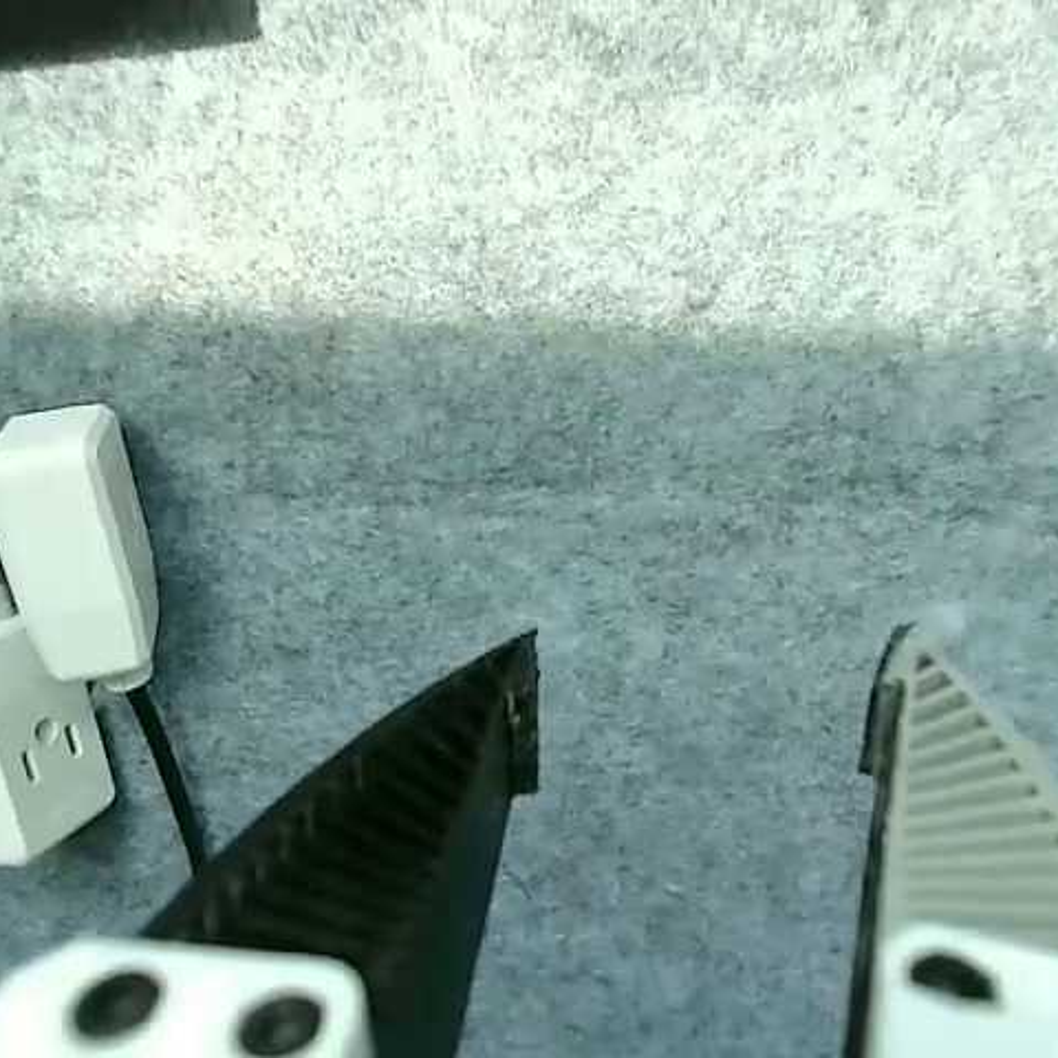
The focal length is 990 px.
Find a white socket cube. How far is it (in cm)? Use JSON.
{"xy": [9, 750], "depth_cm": 19.7}
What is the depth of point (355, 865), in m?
0.091
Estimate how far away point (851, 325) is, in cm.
18.7
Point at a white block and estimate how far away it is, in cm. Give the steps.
Position in the image: (71, 543)
Edges: (34, 413), (106, 681)
Size in pixels = √((106 - 34)² + (681 - 413)²) = 278 px
Actual size ≈ 5.2 cm
Distance from the camera = focal length × actual size / size in pixels = 990 × 5.2 / 278 = 18.5 cm
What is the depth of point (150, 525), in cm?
20.9
